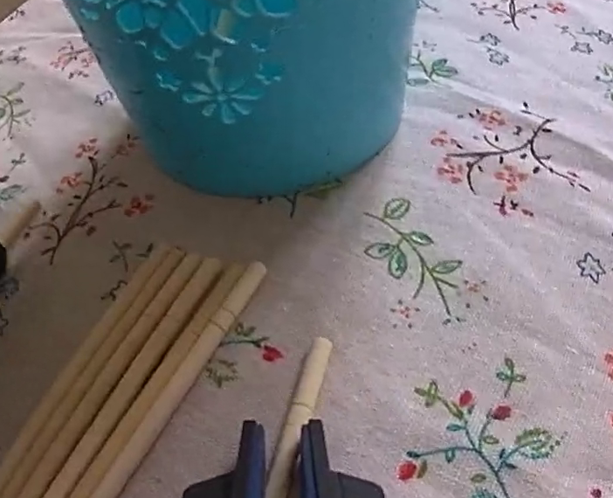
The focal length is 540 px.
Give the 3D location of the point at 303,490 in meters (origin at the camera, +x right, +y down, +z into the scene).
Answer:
(0.000, 0.045, 0.094)

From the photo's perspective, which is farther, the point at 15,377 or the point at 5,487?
the point at 15,377

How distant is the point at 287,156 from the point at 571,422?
109 mm

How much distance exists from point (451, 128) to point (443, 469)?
11.8 cm

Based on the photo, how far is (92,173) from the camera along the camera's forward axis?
191mm

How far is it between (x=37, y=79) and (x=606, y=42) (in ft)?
0.903

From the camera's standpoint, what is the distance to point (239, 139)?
152 millimetres

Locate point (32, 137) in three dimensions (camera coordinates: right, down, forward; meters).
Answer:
(-0.119, -0.052, 0.210)

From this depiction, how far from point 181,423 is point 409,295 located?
71 mm

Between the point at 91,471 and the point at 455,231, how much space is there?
124mm

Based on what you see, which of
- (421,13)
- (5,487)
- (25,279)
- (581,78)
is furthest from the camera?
(421,13)

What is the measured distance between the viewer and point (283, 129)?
15.0 cm

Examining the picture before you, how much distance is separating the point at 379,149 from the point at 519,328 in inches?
3.00

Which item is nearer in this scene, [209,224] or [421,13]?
[209,224]

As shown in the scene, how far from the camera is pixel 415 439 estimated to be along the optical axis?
0.402 feet

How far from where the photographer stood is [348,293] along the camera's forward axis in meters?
0.149

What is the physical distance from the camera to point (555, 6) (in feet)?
0.759

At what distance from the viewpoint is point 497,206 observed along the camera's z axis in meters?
0.162

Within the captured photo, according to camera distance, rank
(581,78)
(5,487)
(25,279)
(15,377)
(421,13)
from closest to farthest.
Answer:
(5,487)
(15,377)
(25,279)
(581,78)
(421,13)

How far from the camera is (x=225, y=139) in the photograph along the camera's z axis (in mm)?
153

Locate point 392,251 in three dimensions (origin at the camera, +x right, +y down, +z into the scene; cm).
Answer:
(2.5, 0.0, 15.6)

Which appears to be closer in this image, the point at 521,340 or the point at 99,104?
the point at 521,340

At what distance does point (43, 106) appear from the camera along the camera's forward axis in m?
0.222
